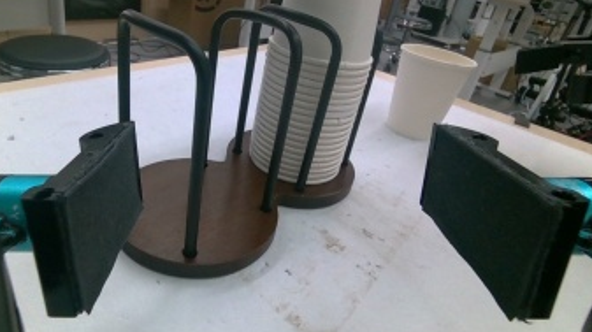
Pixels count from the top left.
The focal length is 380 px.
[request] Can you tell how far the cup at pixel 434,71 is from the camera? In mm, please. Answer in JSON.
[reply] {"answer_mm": 378}
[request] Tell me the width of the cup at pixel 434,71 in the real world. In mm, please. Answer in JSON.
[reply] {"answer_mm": 61}
